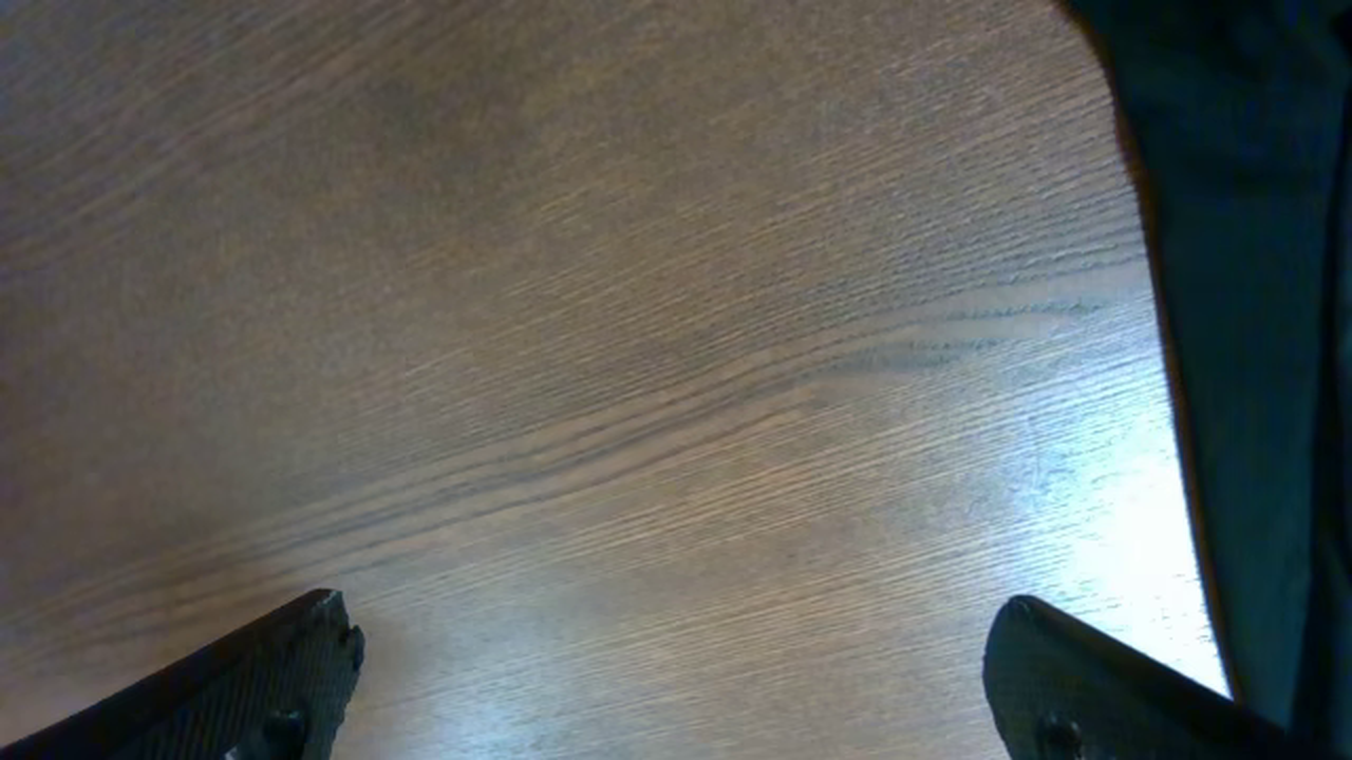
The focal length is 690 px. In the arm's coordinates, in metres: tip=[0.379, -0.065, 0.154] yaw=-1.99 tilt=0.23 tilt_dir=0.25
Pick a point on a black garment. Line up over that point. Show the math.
Black garment: pixel (1228, 66)
Spot straight below the gripper: (737, 364)
Gap right in the picture ≈ 0.140 m
Gap up in the picture ≈ 0.096 m
Picture right, in the arm's axes = (cos(yaw), sin(yaw)) = (cos(-1.99), sin(-1.99)) = (-0.407, -0.913)
Picture up, in the arm's axes = (-sin(yaw), cos(yaw)) = (0.913, -0.407)
Move = gap right × picture right + gap up × picture up = 0.140 × (-0.407, -0.913) + 0.096 × (0.913, -0.407) = (0.031, -0.167) m
Goal = tip + move = (0.379, -0.065) + (0.031, -0.167) = (0.410, -0.232) m
Length of the move = √(0.031² + (-0.167)²) = 0.170 m
Lined up before moving (within 0.02 m)? 0.170 ≥ 0.02, so no
